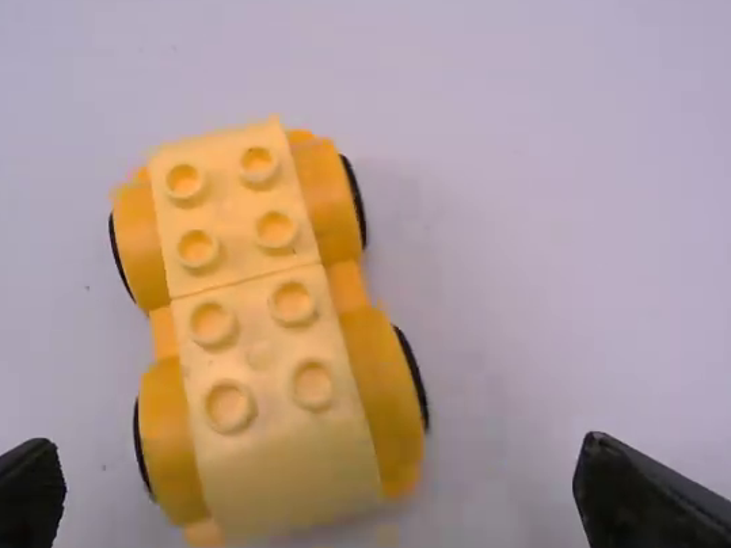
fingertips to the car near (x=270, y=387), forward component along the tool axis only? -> Close to 0.8 cm.
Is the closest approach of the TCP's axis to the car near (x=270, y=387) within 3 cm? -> yes
